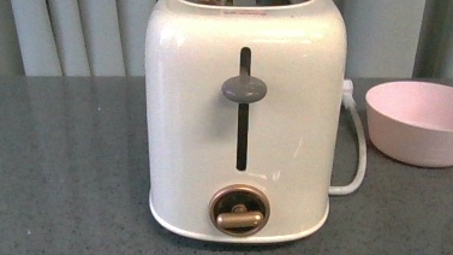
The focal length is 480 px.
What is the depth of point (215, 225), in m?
0.311
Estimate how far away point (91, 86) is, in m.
0.619
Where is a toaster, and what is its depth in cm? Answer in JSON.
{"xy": [245, 72], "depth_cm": 26.9}
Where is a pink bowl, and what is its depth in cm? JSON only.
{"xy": [413, 112], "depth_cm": 50.8}
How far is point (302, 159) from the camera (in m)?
0.299
